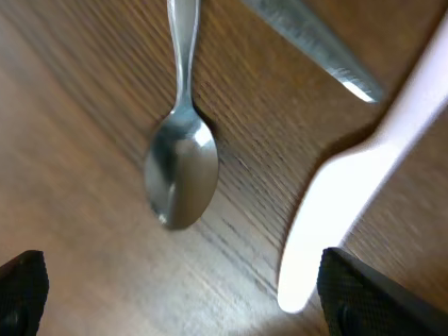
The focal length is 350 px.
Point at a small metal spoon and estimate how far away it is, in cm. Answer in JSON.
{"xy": [183, 166], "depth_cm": 13.1}
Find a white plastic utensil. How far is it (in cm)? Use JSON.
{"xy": [376, 155], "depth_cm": 12.4}
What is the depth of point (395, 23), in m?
0.107
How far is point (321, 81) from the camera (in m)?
0.117
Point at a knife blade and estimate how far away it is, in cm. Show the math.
Pixel: (291, 22)
Endpoints: (283, 36), (308, 8)
Size in pixels = √((308 − 283)² + (36 − 8)²) = 38 px
Actual size ≈ 1.1 cm
Distance from the camera = focal length × actual size ÷ size in pixels = 350 × 1.1 ÷ 38 = 10.1 cm
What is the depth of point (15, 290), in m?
0.079
